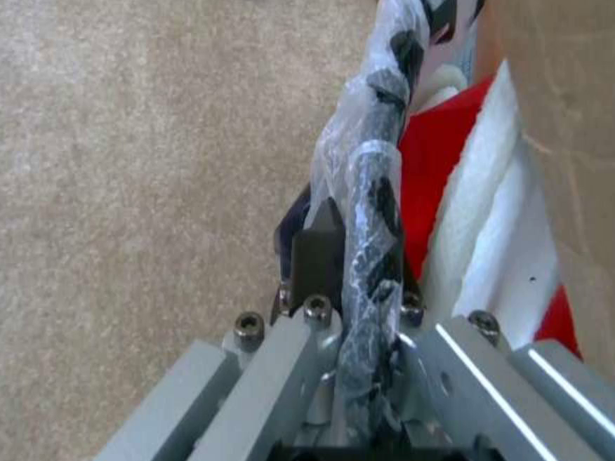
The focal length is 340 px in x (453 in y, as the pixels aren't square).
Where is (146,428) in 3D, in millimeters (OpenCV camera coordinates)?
(-32, 29, 67)

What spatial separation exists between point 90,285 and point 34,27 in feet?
0.812

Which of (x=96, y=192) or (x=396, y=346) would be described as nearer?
(x=396, y=346)

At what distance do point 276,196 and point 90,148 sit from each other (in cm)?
21.1

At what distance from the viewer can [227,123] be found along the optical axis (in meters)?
0.417

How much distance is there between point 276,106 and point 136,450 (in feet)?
1.310

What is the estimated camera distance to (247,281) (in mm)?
382

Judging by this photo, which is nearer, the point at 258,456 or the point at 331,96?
the point at 258,456

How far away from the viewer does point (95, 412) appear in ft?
1.074

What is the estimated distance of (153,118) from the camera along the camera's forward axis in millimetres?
400

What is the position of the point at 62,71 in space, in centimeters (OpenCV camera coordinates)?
(-28.5, -13.9, 39.2)

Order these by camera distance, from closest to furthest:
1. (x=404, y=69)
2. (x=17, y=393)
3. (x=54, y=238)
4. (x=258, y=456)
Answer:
1. (x=258, y=456)
2. (x=404, y=69)
3. (x=17, y=393)
4. (x=54, y=238)

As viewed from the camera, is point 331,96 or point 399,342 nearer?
point 399,342

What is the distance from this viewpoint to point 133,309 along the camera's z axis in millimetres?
354

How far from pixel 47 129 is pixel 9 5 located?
13.1 cm

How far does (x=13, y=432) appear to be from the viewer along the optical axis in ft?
1.019

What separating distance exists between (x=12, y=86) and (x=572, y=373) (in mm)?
514

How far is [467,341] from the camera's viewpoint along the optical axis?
0.083 meters

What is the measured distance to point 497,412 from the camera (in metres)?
0.069

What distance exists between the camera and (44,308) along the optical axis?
13.32 inches

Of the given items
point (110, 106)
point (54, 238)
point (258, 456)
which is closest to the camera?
point (258, 456)

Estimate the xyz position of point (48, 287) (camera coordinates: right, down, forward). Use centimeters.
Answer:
(-26.3, 4.3, 34.3)

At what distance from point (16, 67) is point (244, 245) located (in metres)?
0.301
